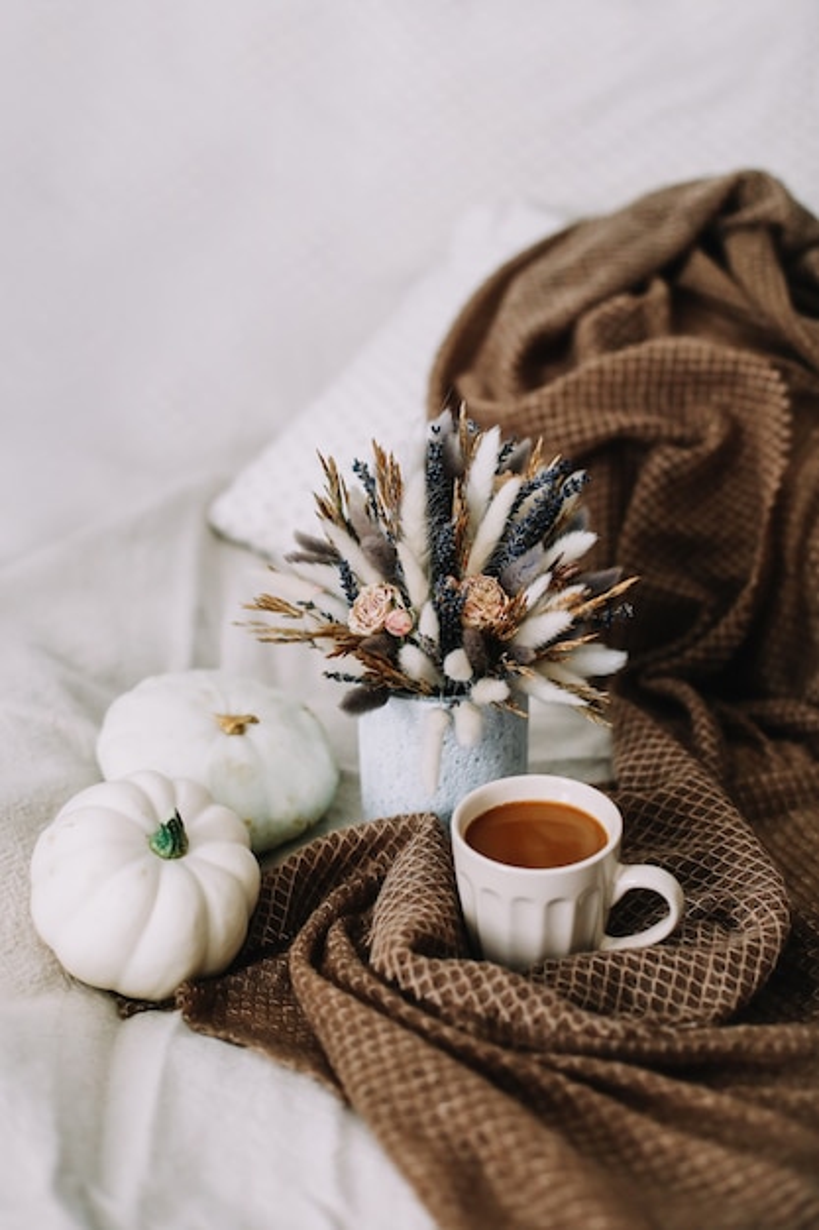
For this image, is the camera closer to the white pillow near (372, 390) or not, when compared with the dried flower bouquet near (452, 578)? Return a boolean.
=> False
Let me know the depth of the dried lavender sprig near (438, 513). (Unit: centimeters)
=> 101.8cm.
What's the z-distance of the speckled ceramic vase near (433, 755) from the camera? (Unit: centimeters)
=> 99.9cm.
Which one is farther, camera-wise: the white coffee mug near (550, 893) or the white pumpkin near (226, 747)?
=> The white pumpkin.
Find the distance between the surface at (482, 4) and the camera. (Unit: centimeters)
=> 170.3cm.
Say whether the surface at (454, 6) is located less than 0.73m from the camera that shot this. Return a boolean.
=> False
